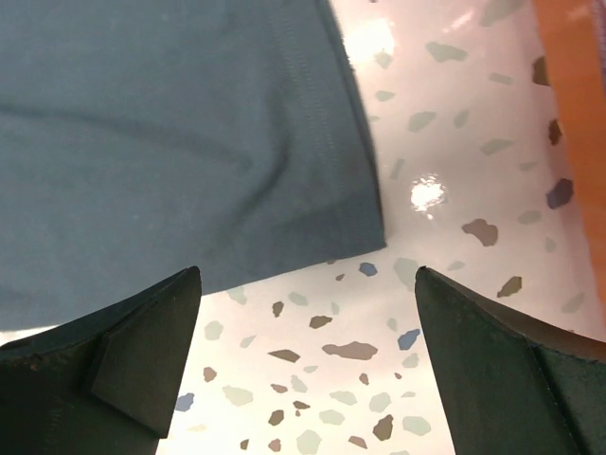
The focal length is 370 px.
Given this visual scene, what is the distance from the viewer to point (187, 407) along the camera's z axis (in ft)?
0.781

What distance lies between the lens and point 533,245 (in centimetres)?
19.0

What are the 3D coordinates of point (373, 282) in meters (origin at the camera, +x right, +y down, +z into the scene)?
(0.034, 0.026, 0.203)

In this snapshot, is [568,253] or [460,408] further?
[568,253]

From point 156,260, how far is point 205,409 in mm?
104

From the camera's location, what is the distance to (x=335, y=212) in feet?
0.633

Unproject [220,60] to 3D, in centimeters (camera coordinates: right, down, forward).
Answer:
(-4.3, -8.2, 17.5)

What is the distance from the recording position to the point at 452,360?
0.364 ft

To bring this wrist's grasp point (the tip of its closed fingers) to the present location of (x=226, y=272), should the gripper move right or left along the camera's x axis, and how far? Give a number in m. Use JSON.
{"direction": "left", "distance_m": 0.045}

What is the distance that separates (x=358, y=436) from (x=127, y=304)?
0.189 metres

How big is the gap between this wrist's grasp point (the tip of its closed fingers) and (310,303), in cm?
6.4

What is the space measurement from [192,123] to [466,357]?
15.8cm

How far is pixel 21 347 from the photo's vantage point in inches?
2.82

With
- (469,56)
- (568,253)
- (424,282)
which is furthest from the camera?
(568,253)

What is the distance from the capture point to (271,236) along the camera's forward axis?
0.654 ft

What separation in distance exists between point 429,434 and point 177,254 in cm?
18.8

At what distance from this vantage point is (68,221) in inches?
8.09

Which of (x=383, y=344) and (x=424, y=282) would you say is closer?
(x=424, y=282)

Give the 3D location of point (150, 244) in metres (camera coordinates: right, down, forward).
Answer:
(-0.089, 0.006, 0.206)

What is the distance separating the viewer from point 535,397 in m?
0.070

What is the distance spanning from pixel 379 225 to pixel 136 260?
136 mm

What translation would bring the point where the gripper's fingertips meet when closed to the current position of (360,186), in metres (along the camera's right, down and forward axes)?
(0.026, -0.042, 0.039)

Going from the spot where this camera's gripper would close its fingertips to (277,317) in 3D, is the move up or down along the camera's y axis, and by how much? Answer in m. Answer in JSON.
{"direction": "down", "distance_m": 0.030}

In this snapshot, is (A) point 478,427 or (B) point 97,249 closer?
(A) point 478,427

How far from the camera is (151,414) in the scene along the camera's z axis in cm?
10.3

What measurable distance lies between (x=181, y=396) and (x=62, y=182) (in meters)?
0.146

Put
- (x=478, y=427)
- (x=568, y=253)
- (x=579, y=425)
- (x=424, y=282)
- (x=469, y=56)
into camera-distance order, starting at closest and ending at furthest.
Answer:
1. (x=579, y=425)
2. (x=478, y=427)
3. (x=424, y=282)
4. (x=469, y=56)
5. (x=568, y=253)
